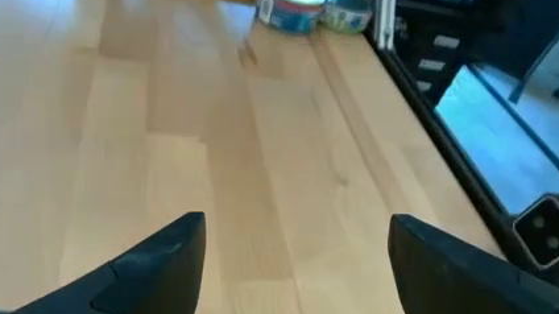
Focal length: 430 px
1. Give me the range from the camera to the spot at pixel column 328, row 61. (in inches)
Its depth is about 19.5 in.
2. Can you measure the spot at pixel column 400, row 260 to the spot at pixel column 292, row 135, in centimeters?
Roughly 28.4 cm.
